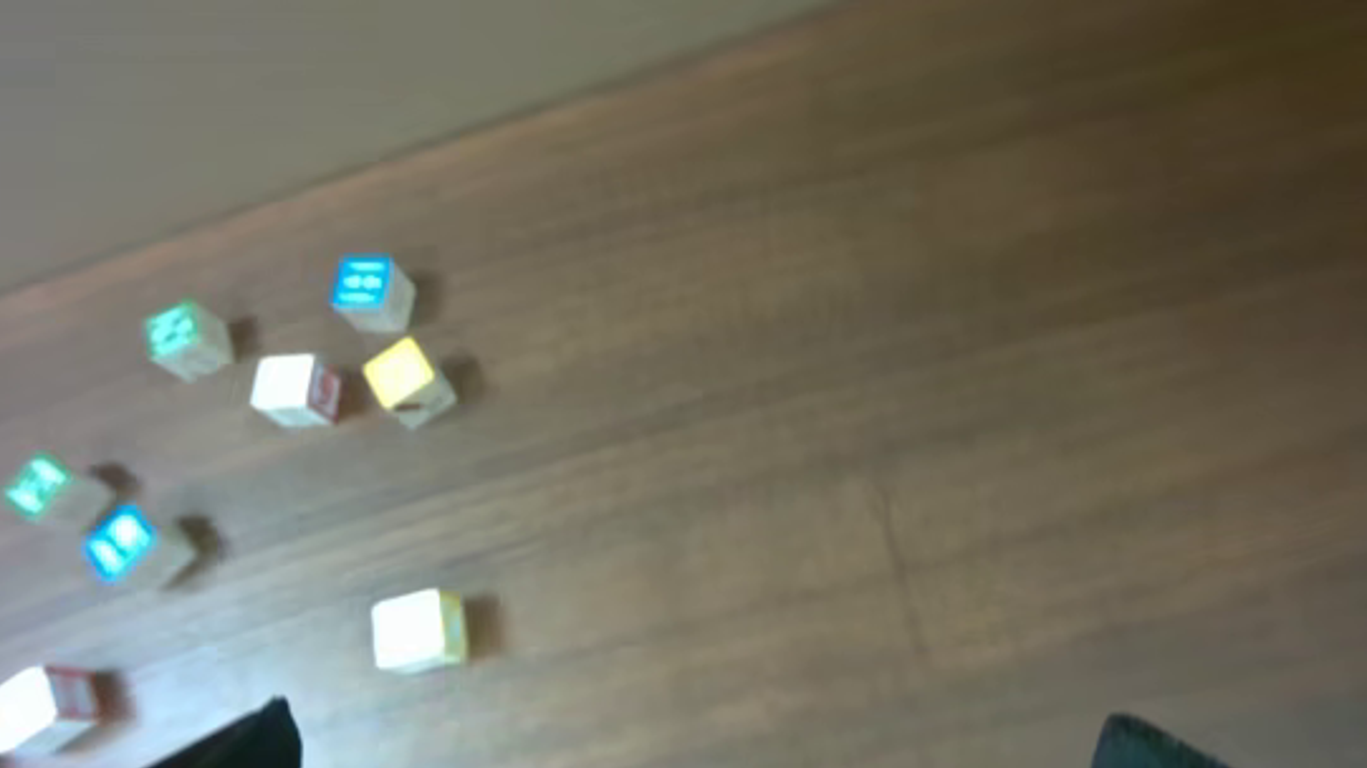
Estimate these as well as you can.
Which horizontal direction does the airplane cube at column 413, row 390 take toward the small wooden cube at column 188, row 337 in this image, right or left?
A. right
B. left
B
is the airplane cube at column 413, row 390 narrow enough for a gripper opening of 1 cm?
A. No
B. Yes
A
